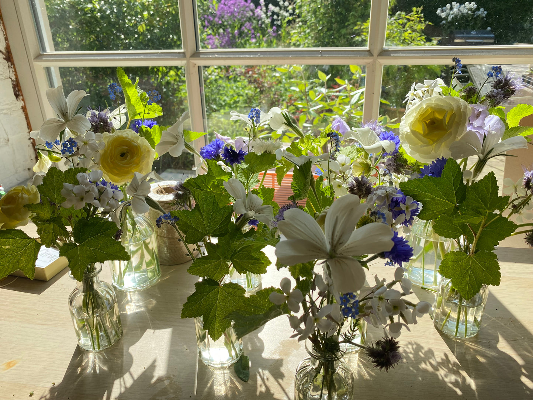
Operator: How wide is the glass bud vase at (94,312), so I know how far to open the claw? Roughly is fine. Spell it out.
Robot: Two inches.
Operator: I'm curious how wide the white five-petaled flower at (333,241) is. Roughly is fine. Spell it out.
Robot: Four inches.
Operator: Whats the length of the glass bud vase at (94,312)
Roughly is fine. Spell it out.
Robot: Four inches.
Operator: What's the straight distance from the window pane at (283,95) over to the green leaf with pale veins at (92,245)? Roughly is fine. Spell it out.
Robot: Twenty-six inches.
Operator: Looking at this picture, how long is the twine wrapped around jar? Roughly is fine. Spell it out.
Robot: Five inches.
Operator: Distance of the green leaf with pale veins at (92,245) from the lens? Roughly is fine. Spell it out.
Robot: Twenty-four inches.
Operator: As seen in the photo, which lies farther from the camera: the window pane at (283,95) or the white five-petaled flower at (333,241)?
Robot: The window pane.
